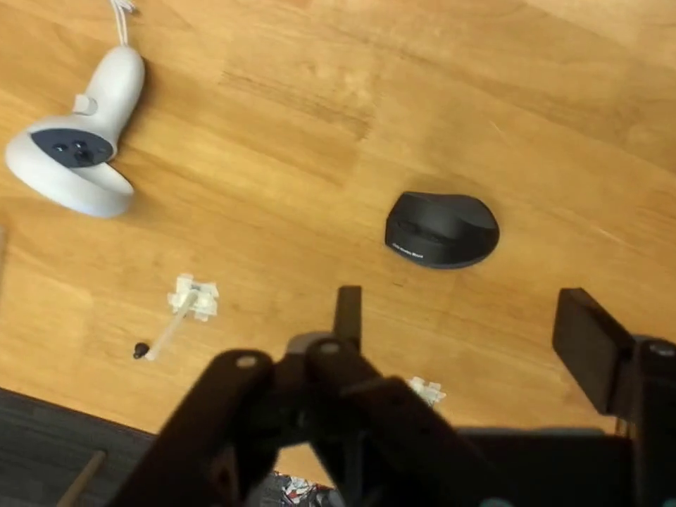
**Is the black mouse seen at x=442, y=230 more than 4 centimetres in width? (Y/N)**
Y

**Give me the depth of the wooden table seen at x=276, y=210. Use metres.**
Approx. 0.480 metres

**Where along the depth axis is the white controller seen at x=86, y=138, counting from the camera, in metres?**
Approx. 0.420 metres

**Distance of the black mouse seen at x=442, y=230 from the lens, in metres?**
Approx. 0.446 metres

